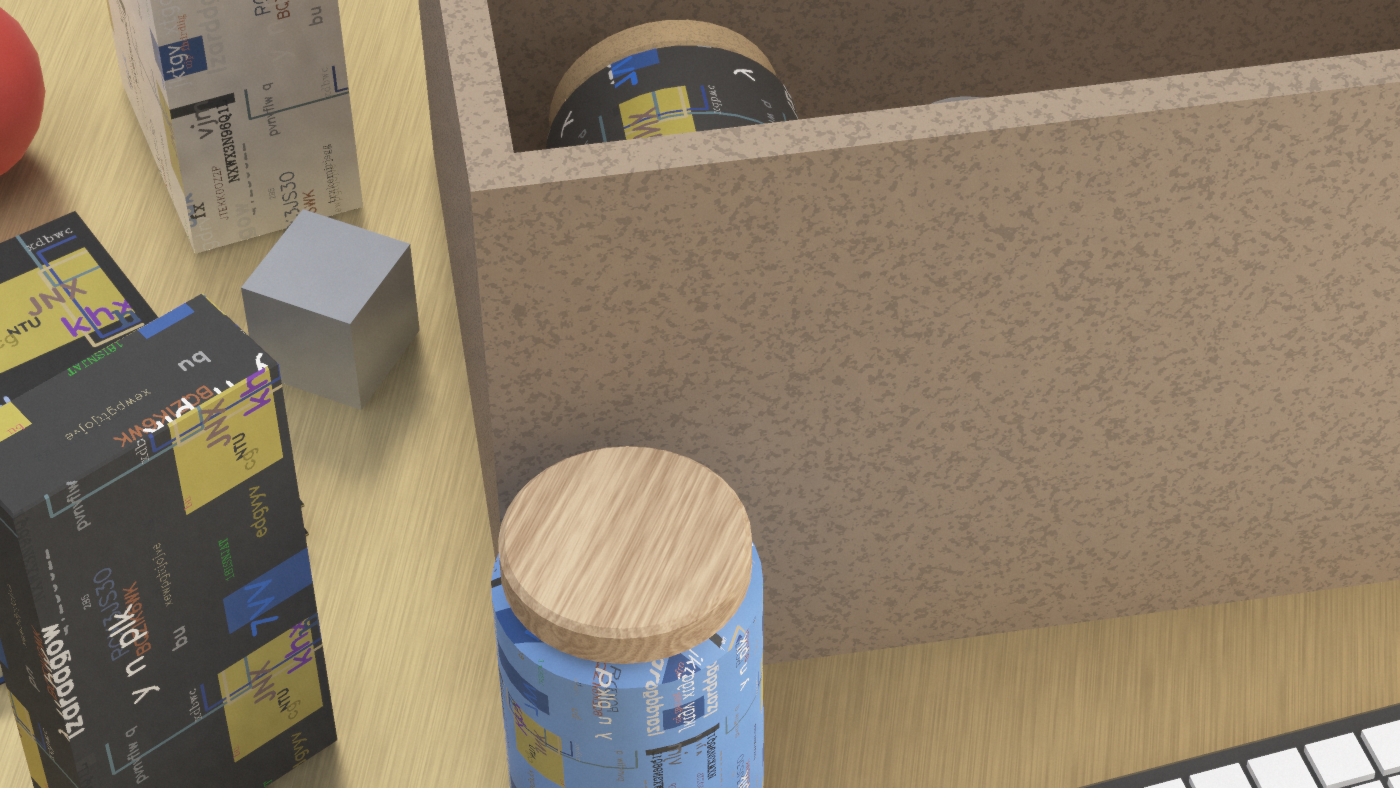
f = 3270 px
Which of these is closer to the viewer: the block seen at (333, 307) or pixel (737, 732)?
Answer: pixel (737, 732)
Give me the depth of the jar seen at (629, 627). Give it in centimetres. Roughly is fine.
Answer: 89cm
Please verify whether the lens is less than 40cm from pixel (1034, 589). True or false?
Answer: false
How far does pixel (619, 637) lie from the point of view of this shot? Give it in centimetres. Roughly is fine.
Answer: 89cm
